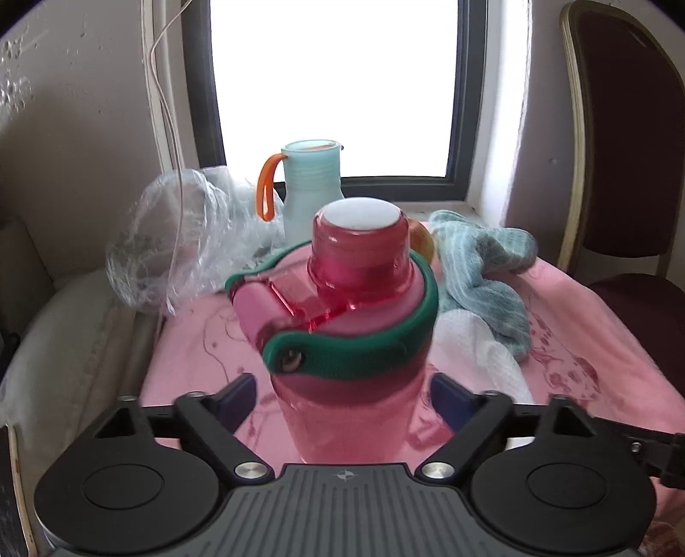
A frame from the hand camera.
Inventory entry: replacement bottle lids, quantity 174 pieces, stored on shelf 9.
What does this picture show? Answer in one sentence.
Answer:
A black gripper faces a large pink bottle with a green band on a cluttered, pink-covered table by a window.
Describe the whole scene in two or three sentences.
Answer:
A pink bottle with a dark green band around its lid stands on a table with a pink covering, in front of a bright window. Behind it are a pale blue-green jug with an orange handle, some clear plastic and crumpled cloths. A dark-backed chair is on the right, and a black gripper reaches in from the bottom.
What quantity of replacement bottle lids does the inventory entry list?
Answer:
The entry lists 174 pieces.
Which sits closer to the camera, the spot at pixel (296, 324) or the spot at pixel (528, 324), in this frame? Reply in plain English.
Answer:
Looking at the spot at pixel (296, 324) and the spot at pixel (528, 324), the camera sits closer to the spot at pixel (296, 324).
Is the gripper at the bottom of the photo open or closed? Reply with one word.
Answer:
Open
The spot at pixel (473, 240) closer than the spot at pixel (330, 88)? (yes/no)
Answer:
yes
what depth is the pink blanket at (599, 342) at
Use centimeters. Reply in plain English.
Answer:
By my estimate, the pink blanket at (599, 342) is 29.2 centimeters from the camera.
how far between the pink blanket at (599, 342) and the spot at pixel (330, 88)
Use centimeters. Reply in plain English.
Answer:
The Euclidean distance from the pink blanket at (599, 342) to the spot at pixel (330, 88) measures 54.2 centimeters.
